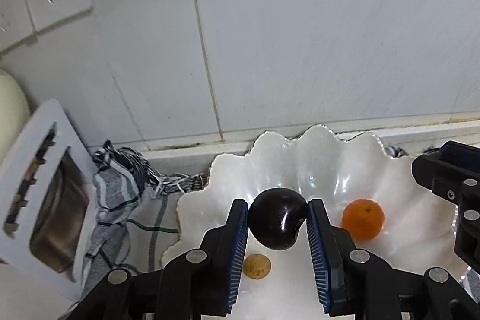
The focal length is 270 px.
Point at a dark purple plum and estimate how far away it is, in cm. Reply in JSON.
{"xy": [276, 224], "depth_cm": 11.2}
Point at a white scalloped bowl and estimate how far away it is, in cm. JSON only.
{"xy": [410, 260], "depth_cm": 23.5}
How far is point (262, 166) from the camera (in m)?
0.297
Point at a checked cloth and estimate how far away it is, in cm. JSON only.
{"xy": [120, 191], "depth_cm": 27.9}
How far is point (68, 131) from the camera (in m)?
0.245
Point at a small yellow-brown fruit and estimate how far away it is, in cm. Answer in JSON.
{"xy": [256, 267], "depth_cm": 23.5}
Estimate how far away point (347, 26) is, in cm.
24.6
